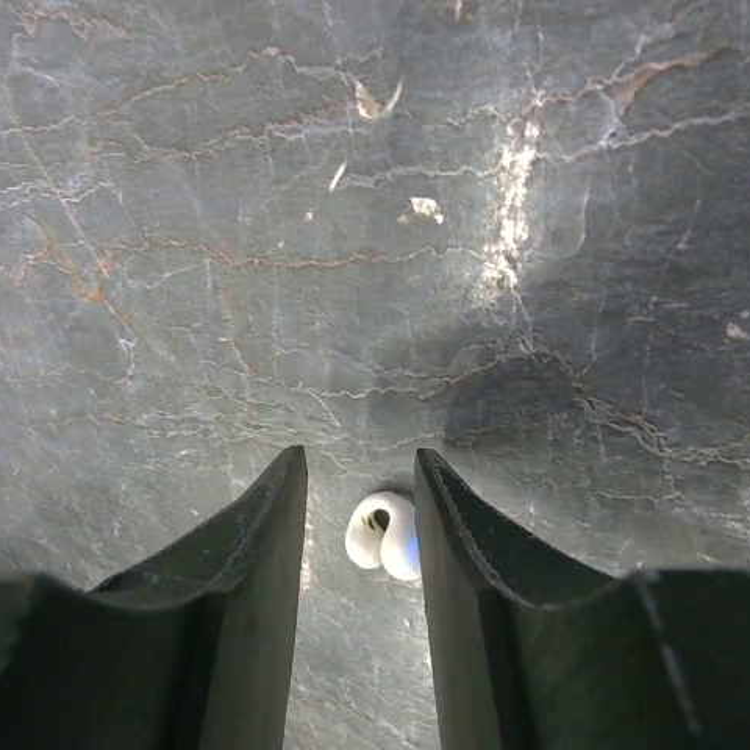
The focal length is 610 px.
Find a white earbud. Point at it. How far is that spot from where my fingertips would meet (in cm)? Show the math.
Where the fingertips would meet: at (360, 461), depth ≈ 14.9 cm
White earbud: at (380, 538), depth ≈ 17.1 cm
Forward = object depth - fingertip depth = 17.1 - 14.9 = 2.2 cm
Right of the fingertips ≈ 0.5 cm
Down from the fingertips ≈ 2.4 cm
Distance = sqrt(forward^2 + right^2 + down^2) = sqrt(2.2^2 + 0.5^2 + 2.4^2) = 3.3 cm
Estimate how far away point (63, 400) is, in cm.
25.5
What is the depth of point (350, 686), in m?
0.222
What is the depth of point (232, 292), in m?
0.174
